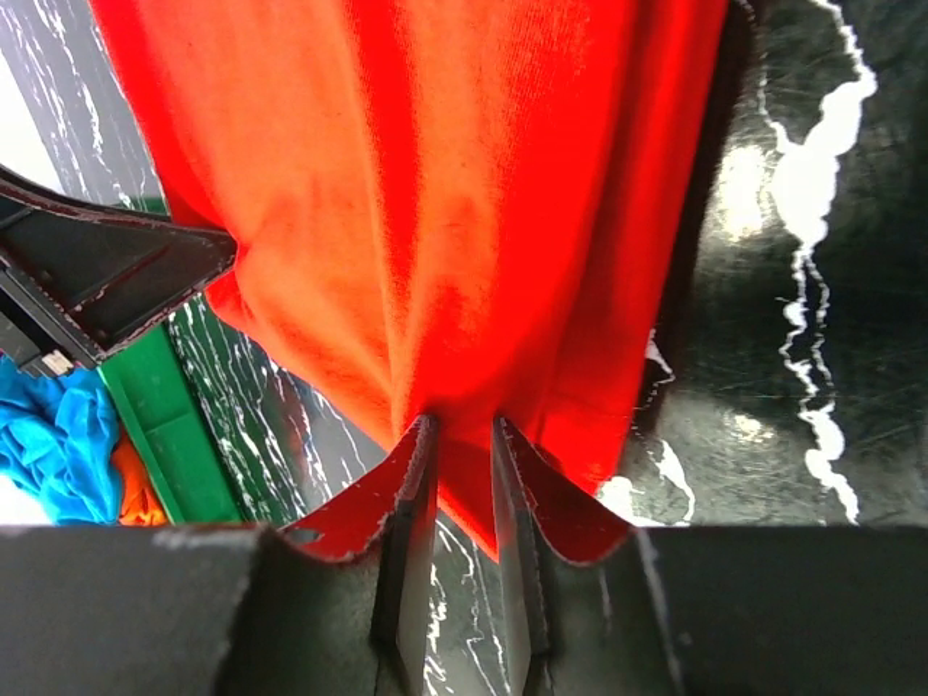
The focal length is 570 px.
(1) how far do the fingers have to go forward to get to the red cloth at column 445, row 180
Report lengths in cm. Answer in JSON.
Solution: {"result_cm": 4.0}
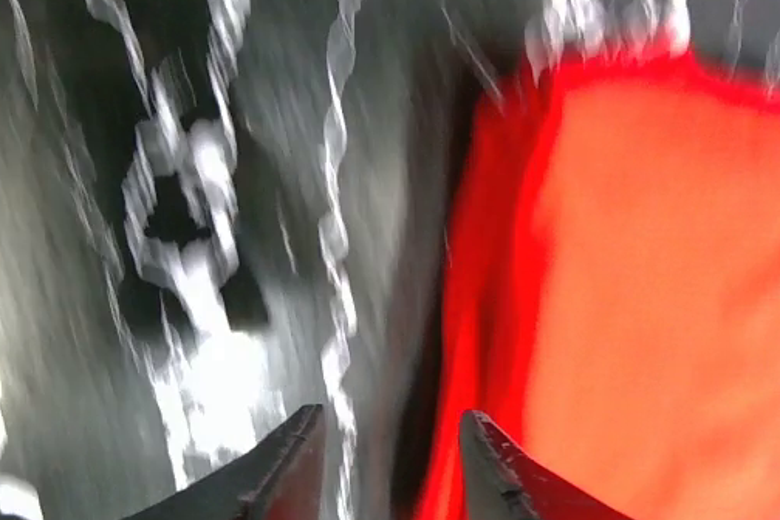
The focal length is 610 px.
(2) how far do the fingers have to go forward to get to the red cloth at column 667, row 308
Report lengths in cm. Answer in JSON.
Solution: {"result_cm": 5.3}
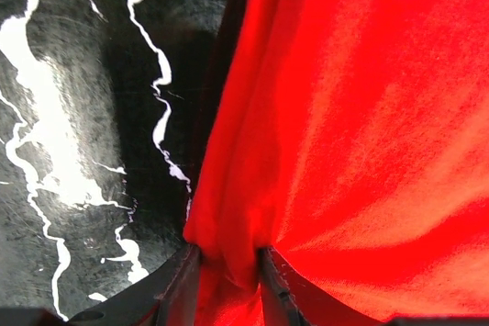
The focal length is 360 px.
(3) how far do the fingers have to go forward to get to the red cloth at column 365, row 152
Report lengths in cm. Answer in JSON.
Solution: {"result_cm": 2.1}
